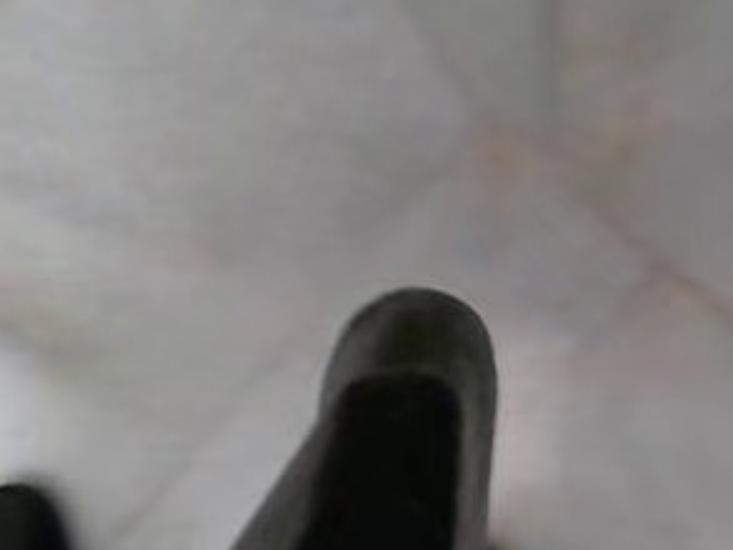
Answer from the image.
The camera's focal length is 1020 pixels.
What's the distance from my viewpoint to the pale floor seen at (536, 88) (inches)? 25.4
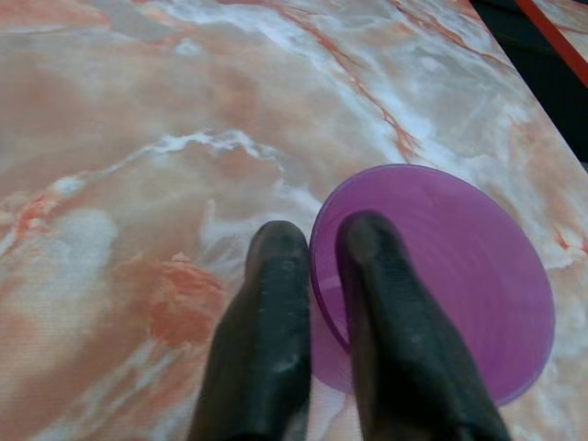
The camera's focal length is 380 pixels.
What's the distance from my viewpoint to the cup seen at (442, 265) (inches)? 5.4
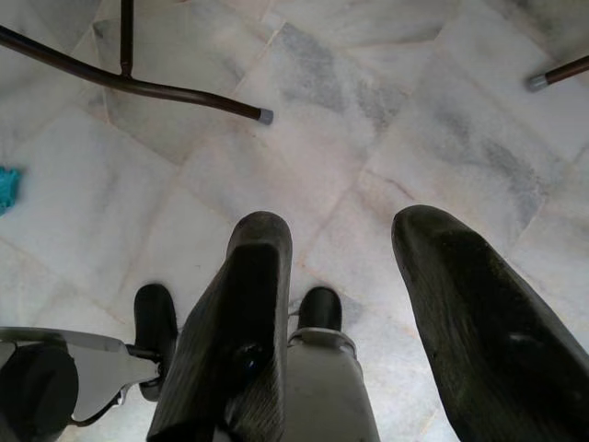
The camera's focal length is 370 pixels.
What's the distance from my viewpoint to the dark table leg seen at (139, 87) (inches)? 21.5
